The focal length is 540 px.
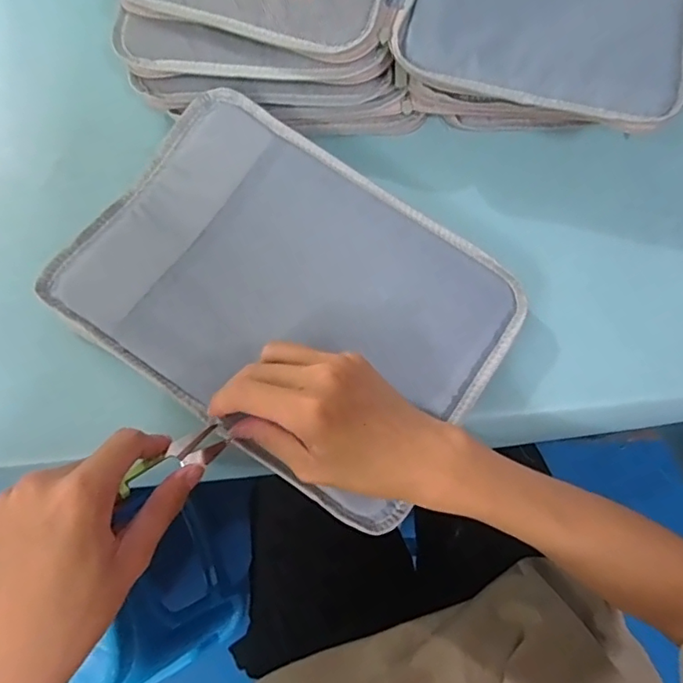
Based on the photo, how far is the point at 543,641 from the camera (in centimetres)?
48.9

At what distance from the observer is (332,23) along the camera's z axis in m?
0.42

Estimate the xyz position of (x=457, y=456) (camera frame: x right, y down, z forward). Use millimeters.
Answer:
(72, 71, 335)

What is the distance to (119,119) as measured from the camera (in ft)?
1.65

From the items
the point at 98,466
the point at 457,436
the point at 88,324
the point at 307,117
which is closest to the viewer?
the point at 98,466

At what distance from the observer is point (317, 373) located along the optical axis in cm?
31.7

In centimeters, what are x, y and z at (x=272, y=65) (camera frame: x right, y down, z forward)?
(-5.6, -22.4, 43.7)

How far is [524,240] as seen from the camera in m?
0.47

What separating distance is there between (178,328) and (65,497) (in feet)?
0.54

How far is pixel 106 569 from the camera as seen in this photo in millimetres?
276

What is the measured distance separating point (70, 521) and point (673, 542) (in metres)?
0.39

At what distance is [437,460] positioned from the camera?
1.072 ft

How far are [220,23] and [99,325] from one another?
257 millimetres

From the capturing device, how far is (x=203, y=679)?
1.02m

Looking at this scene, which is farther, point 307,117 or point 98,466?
point 307,117

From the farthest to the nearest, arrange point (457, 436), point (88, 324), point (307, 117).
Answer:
point (307, 117)
point (88, 324)
point (457, 436)

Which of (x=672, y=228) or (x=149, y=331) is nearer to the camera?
(x=149, y=331)

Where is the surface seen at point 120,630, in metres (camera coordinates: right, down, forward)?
(-0.263, 0.343, 0.640)

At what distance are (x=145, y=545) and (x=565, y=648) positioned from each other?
397 mm

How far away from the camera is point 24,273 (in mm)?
462

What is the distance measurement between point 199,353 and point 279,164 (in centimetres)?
16.5

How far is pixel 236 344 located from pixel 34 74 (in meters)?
0.35

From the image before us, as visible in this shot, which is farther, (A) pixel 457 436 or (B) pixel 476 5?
(B) pixel 476 5
